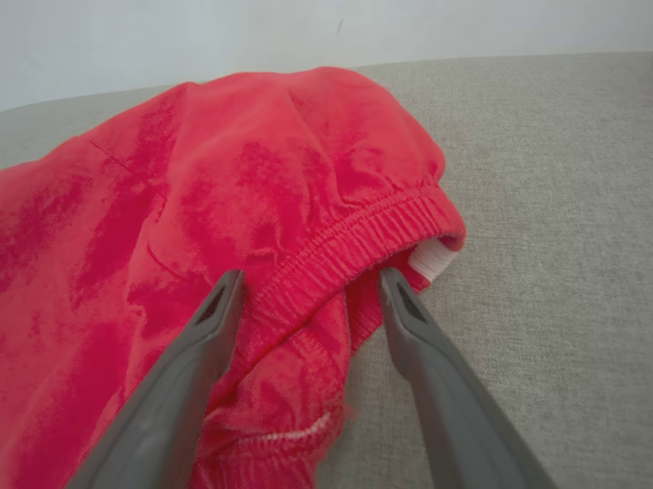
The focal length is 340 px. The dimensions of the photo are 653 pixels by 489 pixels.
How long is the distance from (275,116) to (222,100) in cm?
4.2

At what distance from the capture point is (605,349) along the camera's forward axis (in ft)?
0.377

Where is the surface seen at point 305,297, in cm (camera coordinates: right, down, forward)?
(-0.6, 1.6, 10.1)

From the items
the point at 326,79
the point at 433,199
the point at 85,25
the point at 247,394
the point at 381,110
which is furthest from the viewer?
the point at 85,25

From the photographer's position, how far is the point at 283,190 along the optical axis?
0.379 feet

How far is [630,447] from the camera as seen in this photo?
9.5 cm

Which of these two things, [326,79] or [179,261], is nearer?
[179,261]

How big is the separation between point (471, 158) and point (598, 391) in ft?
0.437

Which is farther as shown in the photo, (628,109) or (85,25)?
(85,25)

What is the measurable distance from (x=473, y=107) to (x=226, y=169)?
7.53 inches

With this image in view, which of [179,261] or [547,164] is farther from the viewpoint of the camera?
[547,164]

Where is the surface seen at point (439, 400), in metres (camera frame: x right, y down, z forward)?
(0.023, 0.032, 0.066)

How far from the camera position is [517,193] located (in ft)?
0.560

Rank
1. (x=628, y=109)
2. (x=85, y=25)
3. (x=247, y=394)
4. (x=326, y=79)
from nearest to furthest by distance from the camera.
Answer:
1. (x=247, y=394)
2. (x=326, y=79)
3. (x=628, y=109)
4. (x=85, y=25)

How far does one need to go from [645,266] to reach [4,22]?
908 millimetres

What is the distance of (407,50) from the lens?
0.472 m

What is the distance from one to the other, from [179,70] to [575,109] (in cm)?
56.6

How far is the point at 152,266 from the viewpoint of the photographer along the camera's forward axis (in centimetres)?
12.1

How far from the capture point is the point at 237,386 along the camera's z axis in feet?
0.311

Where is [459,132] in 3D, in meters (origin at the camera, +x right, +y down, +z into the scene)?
(0.084, -0.071, 0.216)

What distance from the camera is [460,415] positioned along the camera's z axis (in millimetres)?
62

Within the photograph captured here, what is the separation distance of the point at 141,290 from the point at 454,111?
0.734ft

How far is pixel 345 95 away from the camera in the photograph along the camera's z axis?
0.514ft
